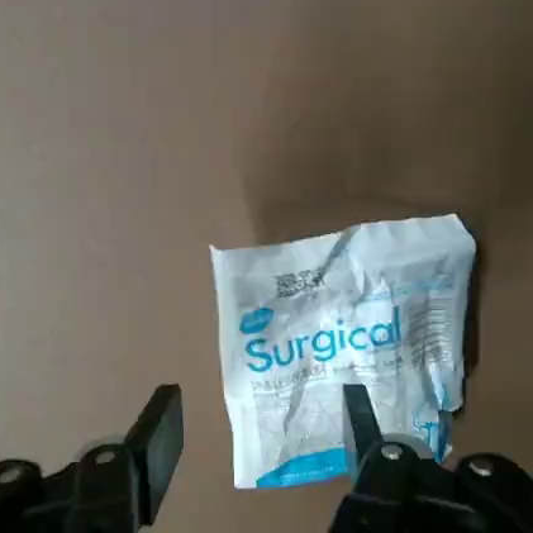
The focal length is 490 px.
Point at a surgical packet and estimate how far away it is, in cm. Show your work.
Position in the image: (343, 344)
Endpoints: (220, 367), (464, 339)
Span in pixels = sqrt((464 - 220)**2 + (367 - 339)**2) = 246 px
Real span ~ 8.7 cm
Distance = focal length * real span / span in pixels = 490 * 8.7 / 246 = 17.3 cm
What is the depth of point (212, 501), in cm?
21.0
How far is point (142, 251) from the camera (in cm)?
16.7
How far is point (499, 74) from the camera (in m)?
0.167
